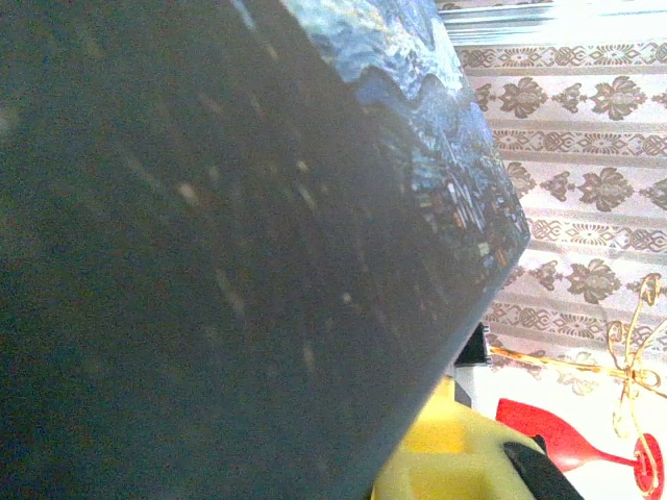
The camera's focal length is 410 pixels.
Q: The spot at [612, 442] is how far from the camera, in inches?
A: 22.8 in
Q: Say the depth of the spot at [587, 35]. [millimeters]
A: 630 mm
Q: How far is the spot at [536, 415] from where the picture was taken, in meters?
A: 0.515 m
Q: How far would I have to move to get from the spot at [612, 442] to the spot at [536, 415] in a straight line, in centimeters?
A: 17.0 cm
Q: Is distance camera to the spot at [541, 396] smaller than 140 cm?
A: yes
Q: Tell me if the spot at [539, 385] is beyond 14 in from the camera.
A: yes
